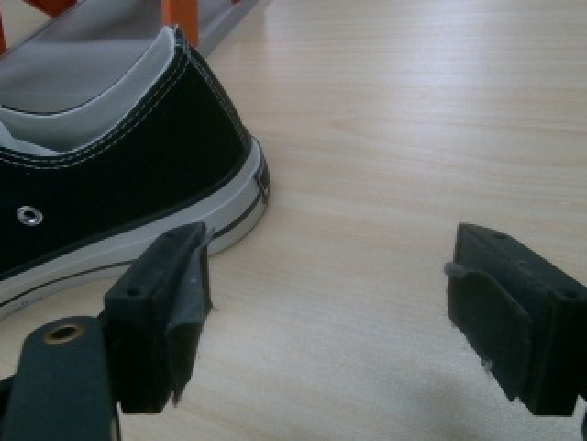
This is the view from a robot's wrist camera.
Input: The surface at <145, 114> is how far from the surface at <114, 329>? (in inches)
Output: Around 3.6 in, point to point.
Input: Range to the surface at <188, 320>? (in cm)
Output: It's roughly 7.6 cm from the lens.
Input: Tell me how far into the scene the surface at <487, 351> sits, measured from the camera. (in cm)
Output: The camera is 8.2 cm from the surface at <487, 351>.
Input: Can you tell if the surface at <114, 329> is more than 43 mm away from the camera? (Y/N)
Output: Y.
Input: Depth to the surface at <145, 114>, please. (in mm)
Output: About 139 mm from the camera.
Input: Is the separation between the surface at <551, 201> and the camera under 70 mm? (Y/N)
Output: N.
